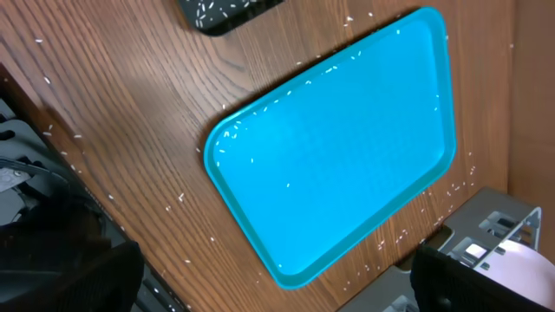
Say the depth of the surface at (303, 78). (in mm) 355 mm
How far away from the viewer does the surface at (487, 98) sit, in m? 0.560 m
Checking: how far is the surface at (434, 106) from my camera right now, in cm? 48.7 cm
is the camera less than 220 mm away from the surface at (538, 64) no
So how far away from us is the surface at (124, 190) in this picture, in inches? 11.9 in
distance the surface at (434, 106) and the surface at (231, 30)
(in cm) 37.3 cm
